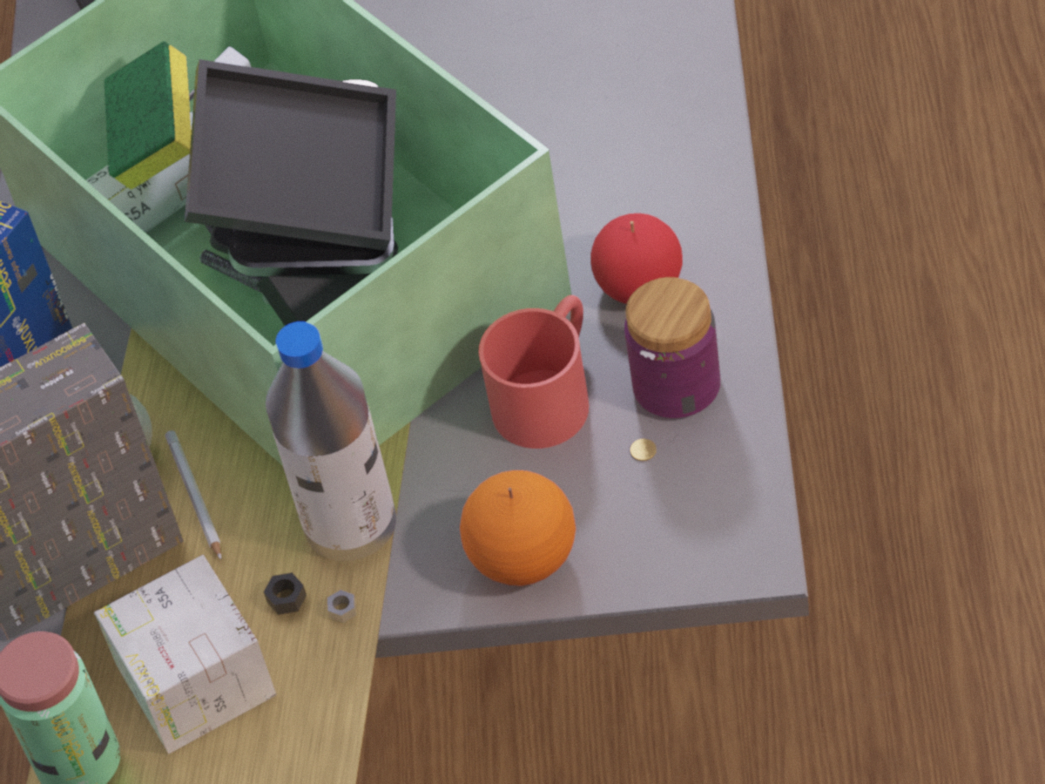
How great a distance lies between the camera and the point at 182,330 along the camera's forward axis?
211.3 centimetres

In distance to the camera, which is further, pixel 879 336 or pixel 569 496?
pixel 879 336

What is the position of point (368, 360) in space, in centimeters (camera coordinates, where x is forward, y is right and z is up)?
(205.3, -11.2, 2.3)

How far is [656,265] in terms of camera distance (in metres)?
2.135

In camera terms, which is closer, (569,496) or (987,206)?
(569,496)

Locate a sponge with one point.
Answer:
[147,115]

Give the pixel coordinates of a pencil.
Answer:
[193,491]

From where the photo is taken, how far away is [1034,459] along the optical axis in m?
2.954

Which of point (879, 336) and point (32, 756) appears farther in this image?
point (879, 336)

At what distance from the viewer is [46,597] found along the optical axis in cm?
204.7

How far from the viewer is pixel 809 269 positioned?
314.3 cm

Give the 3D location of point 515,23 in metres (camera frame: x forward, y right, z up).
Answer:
(2.382, -0.006, 0.310)

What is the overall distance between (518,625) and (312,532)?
0.544 ft

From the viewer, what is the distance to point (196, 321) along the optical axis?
2068 millimetres

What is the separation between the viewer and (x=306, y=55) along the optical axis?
2306mm

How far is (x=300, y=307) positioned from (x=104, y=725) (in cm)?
34.9

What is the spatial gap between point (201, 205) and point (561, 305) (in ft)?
0.904

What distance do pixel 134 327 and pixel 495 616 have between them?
40.4 cm

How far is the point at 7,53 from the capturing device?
349.9 centimetres
